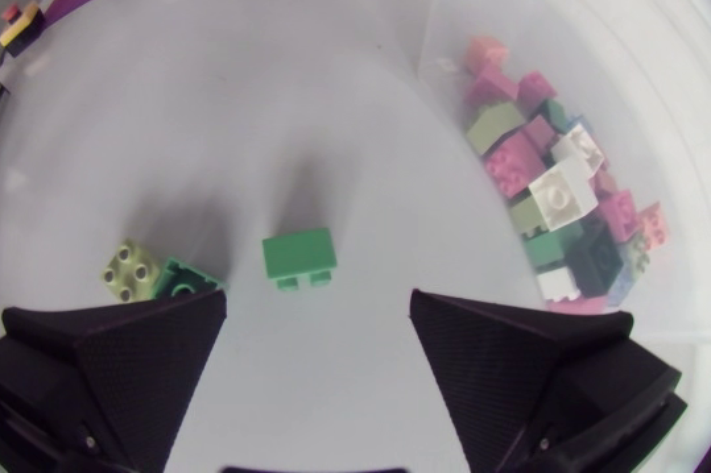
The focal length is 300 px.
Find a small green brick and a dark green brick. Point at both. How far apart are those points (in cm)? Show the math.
Small green brick: pixel (301, 256), depth ≈ 13.3 cm
Dark green brick: pixel (185, 278), depth ≈ 13.9 cm
Offset across the image ≈ 6.1 cm
Depth offset = 13.9 - 13.3 = 0.6 cm
Distance = sqrt(offset across the image^2 + depth offset^2) = sqrt(6.1^2 + 0.6^2) = 6.1 cm
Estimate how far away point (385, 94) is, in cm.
20.3
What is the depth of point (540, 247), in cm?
15.4
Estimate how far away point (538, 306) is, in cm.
15.8
